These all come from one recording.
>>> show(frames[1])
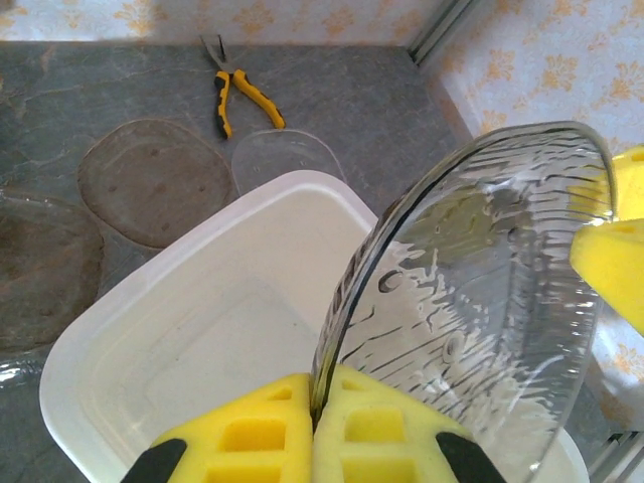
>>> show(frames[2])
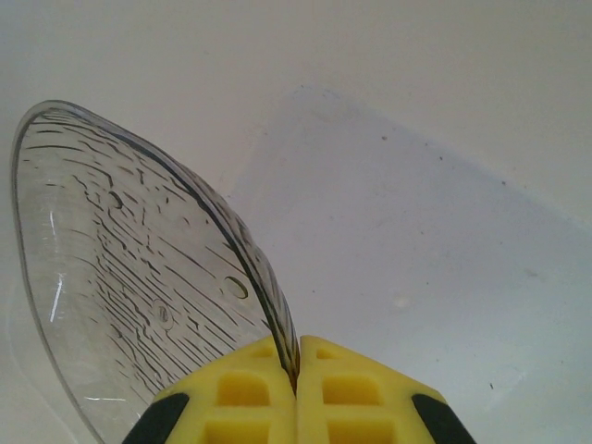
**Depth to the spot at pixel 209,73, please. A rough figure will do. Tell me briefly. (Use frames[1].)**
Roughly 510 mm from the viewpoint.

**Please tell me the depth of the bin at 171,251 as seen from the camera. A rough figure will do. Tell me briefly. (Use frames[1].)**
Approximately 230 mm.

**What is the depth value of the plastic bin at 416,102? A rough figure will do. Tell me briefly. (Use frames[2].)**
Around 219 mm.

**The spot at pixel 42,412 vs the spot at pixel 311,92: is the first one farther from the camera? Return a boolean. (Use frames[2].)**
True

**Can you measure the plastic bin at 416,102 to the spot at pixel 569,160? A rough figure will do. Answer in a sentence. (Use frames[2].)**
They're about 88 mm apart.

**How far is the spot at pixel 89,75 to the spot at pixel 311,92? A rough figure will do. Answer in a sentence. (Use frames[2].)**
It comes to 211 mm.

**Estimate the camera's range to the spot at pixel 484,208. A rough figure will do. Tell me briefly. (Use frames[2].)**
Approximately 210 mm.

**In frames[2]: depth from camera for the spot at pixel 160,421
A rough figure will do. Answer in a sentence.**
The spot at pixel 160,421 sits about 56 mm away.

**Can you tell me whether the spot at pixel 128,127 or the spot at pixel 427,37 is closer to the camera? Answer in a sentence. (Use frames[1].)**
The spot at pixel 128,127 sits closer.

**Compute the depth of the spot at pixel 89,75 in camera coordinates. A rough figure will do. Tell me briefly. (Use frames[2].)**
Somewhere near 315 mm.

